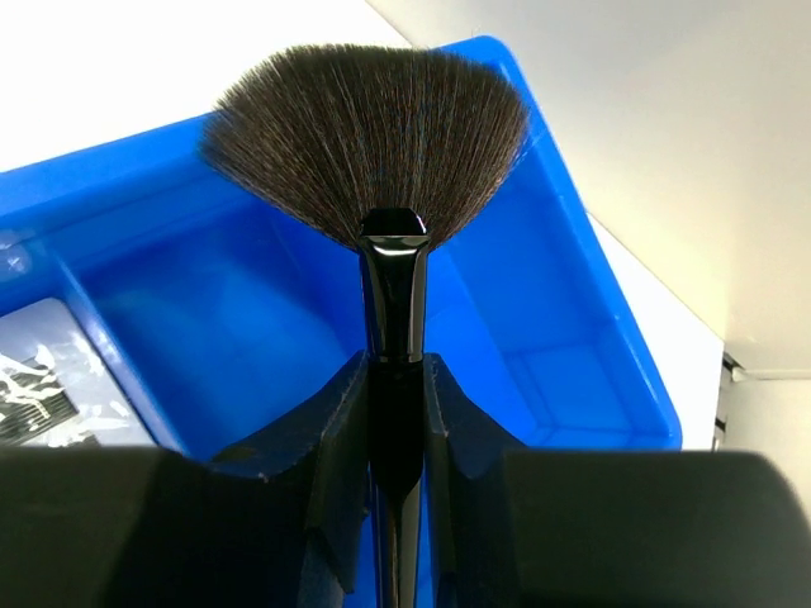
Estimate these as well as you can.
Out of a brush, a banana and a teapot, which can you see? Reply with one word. Brush
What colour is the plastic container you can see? The plastic container is blue.
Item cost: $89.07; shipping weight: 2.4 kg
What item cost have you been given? The item cost is $89.07.
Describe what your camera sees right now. A fan-shaped brush with dark bristles and a glossy handle is held upright between two dark gripper fingers. Behind it is an open plastic bin with divided compartments, and a pale, crinkled-looking item sits in the compartment on the left. The surfaces around the bin are white and off-white.
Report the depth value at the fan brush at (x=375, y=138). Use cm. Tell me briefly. Approximately 11.1 cm.
